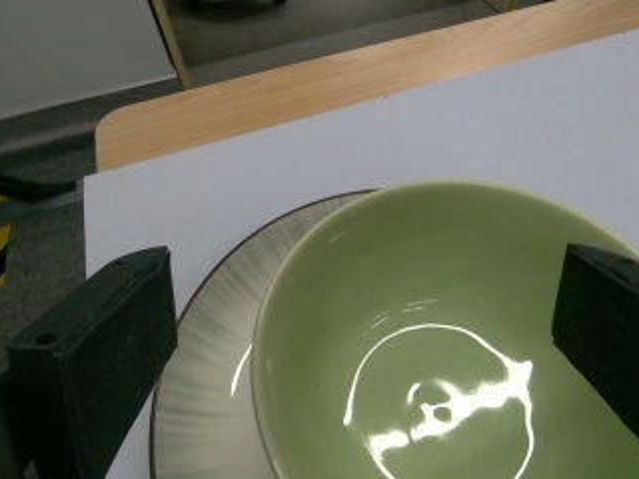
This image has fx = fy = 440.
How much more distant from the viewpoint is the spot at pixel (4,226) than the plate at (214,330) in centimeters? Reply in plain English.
The gap is 91.1 cm.
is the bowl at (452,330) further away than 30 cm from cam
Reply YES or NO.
NO
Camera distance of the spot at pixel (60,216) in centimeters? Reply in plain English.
I'd say 109.7 cm.
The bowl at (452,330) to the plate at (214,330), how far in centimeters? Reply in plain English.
It comes to 9.7 cm.
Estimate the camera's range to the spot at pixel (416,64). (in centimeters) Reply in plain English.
It's 35.2 cm away.
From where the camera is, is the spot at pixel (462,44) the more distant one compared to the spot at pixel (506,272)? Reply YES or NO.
YES
